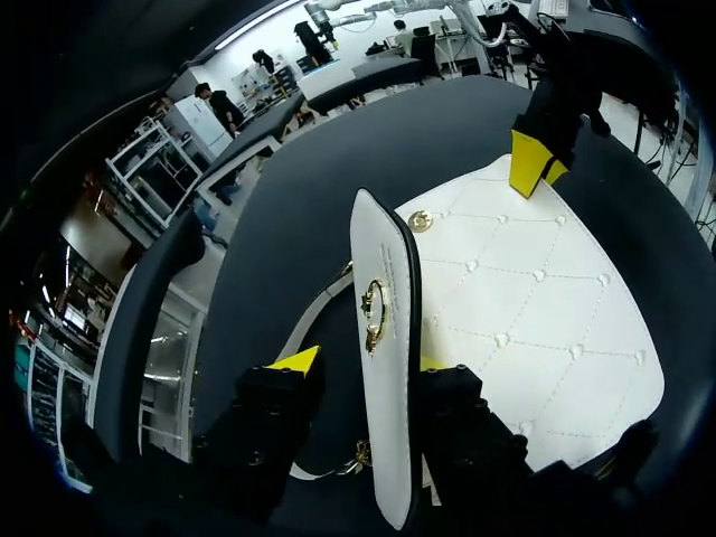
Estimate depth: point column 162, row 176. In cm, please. About 253.3 cm.
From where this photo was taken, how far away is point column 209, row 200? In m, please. About 1.400 m.
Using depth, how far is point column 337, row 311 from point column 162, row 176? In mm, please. About 4053 mm.
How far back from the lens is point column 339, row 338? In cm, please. About 19.6 cm.
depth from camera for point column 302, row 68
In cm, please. About 366.2 cm.
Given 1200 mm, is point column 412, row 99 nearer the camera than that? Yep.
